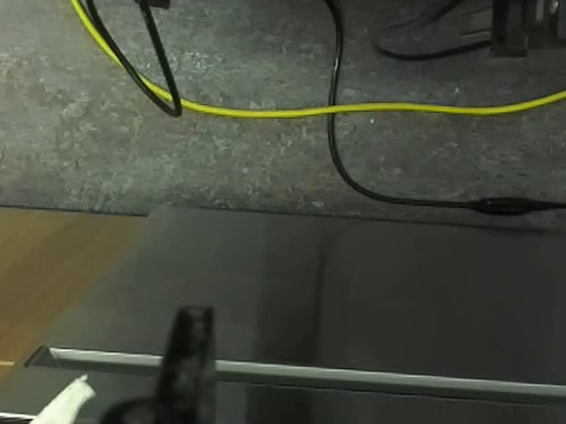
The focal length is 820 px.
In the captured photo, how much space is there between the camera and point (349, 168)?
1.232 meters

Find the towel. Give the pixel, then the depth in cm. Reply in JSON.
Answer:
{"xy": [61, 411], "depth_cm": 43.3}

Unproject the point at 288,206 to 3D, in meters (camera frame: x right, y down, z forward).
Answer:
(0.008, -0.008, 1.247)

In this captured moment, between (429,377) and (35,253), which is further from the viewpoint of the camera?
(35,253)

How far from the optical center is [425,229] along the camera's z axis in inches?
43.02

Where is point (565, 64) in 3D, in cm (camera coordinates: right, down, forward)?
(40.8, -21.4, 119.8)

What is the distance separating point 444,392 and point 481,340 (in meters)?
0.108

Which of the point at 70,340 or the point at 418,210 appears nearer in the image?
the point at 70,340

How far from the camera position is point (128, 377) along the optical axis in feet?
1.775

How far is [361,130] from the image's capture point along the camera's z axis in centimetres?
122.2

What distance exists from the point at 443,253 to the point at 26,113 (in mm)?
663

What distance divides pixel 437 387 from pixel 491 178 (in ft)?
2.370

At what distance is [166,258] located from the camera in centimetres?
85.7

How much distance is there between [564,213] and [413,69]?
0.315 metres

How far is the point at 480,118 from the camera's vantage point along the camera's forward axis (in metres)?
1.217

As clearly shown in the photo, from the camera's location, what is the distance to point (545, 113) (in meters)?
1.215

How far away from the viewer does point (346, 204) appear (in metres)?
1.248

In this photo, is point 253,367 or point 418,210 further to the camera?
point 418,210
